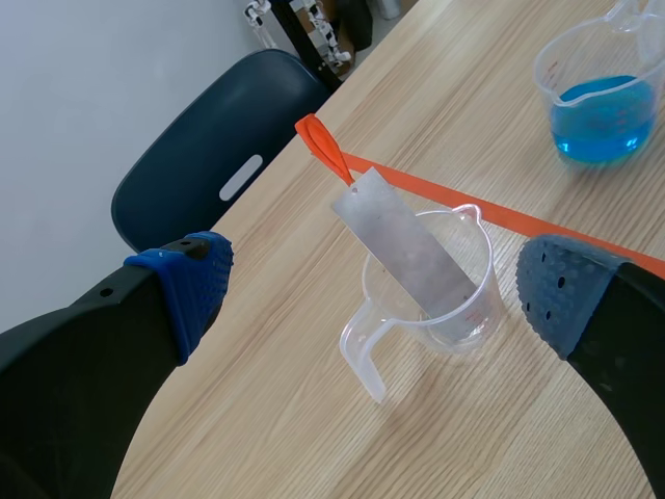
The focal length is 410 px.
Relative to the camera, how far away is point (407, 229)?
30.8cm

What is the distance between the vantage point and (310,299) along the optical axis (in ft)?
1.419

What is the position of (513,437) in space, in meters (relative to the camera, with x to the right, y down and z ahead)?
(0.121, 0.122, 0.275)

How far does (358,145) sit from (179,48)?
1132mm

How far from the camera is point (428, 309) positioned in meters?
0.320

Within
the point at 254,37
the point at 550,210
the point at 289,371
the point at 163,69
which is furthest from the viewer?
the point at 254,37

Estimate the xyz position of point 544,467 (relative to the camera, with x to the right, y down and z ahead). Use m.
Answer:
(0.133, 0.134, 0.258)

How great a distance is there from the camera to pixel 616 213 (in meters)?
0.325

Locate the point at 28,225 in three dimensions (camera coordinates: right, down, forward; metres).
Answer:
(-0.659, -0.068, 0.867)

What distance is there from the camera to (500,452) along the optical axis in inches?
10.78

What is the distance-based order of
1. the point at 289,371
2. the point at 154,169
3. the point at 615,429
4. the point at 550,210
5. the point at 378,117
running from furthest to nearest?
the point at 154,169 → the point at 378,117 → the point at 289,371 → the point at 550,210 → the point at 615,429

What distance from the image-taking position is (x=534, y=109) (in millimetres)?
425

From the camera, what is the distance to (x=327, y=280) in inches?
17.14

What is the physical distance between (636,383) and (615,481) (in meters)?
0.216

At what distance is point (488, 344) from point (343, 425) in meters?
0.135

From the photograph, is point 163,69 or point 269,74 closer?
point 269,74

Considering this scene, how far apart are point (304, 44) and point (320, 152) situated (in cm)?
184.2

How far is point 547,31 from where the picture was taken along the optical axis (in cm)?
48.3

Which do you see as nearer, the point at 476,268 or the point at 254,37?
the point at 476,268

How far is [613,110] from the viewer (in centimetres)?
30.3

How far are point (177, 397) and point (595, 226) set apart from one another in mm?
441

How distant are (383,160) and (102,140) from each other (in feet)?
2.905

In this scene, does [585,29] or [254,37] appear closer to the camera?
[585,29]
